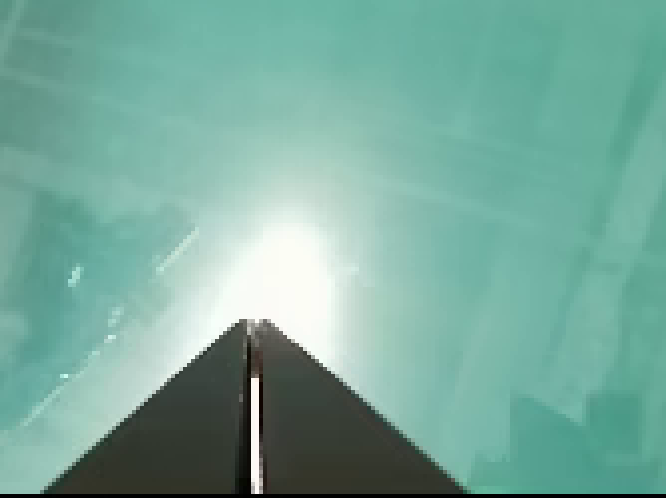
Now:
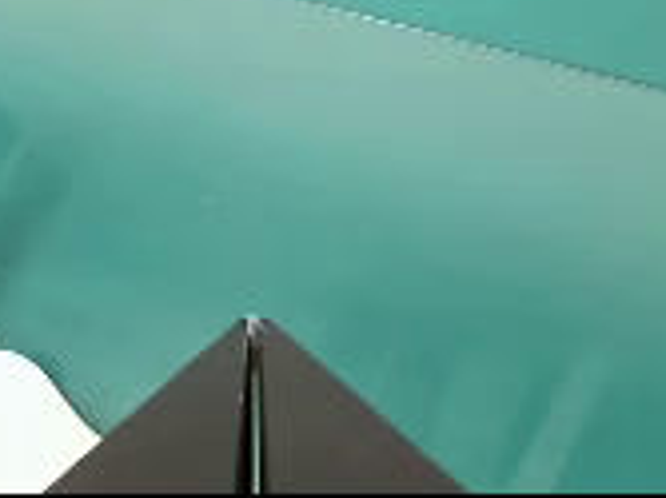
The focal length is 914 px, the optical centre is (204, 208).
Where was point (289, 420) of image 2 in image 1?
on the gripper
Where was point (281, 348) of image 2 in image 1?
on the gripper
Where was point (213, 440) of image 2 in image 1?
on the gripper
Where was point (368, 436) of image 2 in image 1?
on the gripper
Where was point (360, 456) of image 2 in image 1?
on the gripper
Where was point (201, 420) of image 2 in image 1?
on the gripper
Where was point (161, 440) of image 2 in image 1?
on the gripper
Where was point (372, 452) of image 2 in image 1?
on the gripper
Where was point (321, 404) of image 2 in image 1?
on the gripper
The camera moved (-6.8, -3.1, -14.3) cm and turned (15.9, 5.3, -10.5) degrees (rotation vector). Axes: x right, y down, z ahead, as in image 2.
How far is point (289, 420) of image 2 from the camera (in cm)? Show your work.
Match in image 1: it moves with the camera, so can't triangulate
Depth ≈ 12.5 cm
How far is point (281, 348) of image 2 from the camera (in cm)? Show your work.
Match in image 1: it moves with the camera, so can't triangulate
Depth ≈ 15.7 cm
